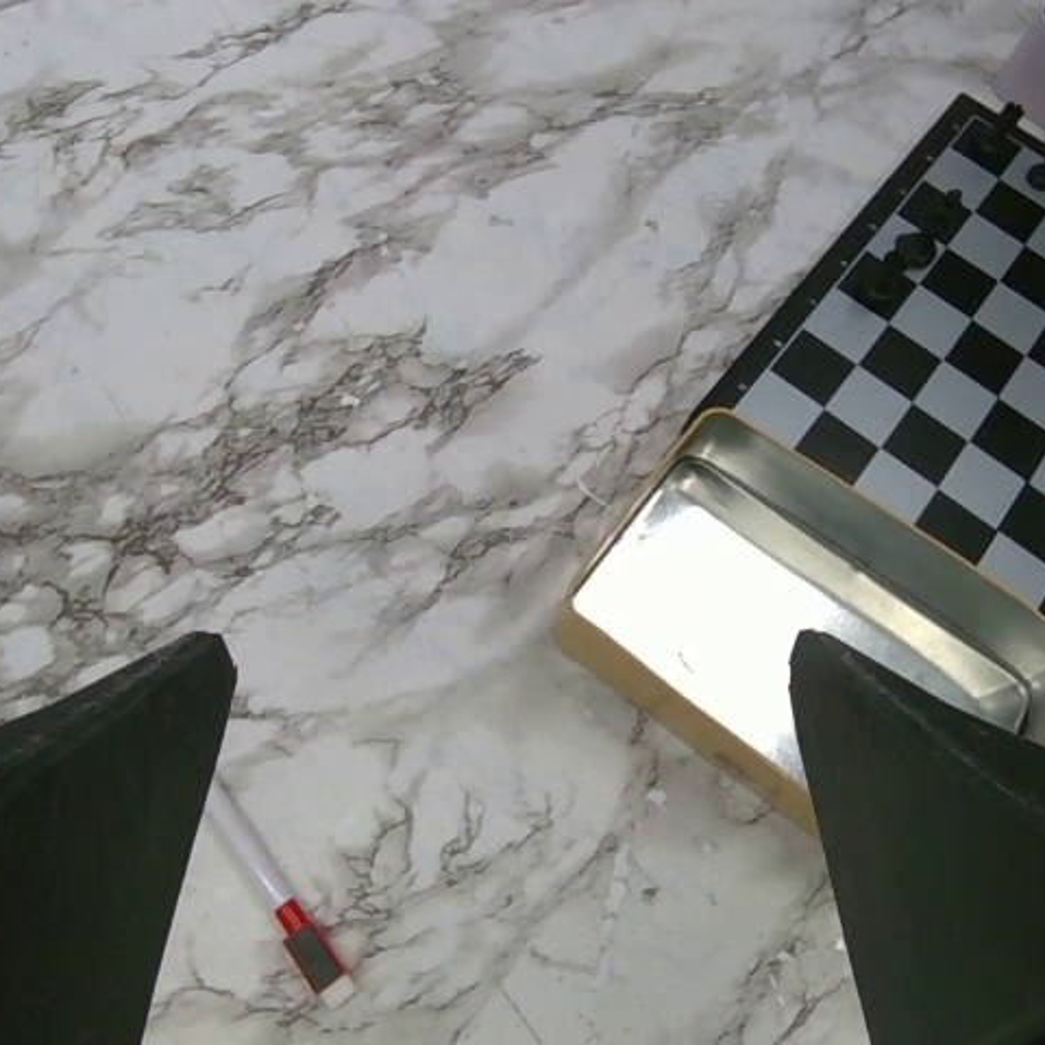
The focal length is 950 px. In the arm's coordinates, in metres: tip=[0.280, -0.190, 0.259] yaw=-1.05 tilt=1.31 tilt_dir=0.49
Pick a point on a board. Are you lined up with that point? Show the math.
Board: at (1022, 408)
Where the gripper would land if lowered straight down: (467, 844)
Offset right in the image: about 0.260 m
Offset up in the image: about 0.199 m
Image right, in the arm's axes = (cos(yaw), sin(yaw)) = (cos(-1.05), sin(-1.05)) = (0.498, -0.867)
Image up, in the arm's axes = (-sin(yaw), cos(yaw)) = (0.867, 0.498)
Move = offset right * image right + offset up * image up = 0.260 * (0.498, -0.867) + 0.199 * (0.867, 0.498) = (0.302, -0.126) m
Goal = tip + move = (0.280, -0.190) + (0.302, -0.126) = (0.582, -0.316) m
Distance to move = sqrt(0.302^2 + (-0.126)^2) = 0.327 m
Lined up (within 0.02 m)? 0.327 >= 0.02, so no
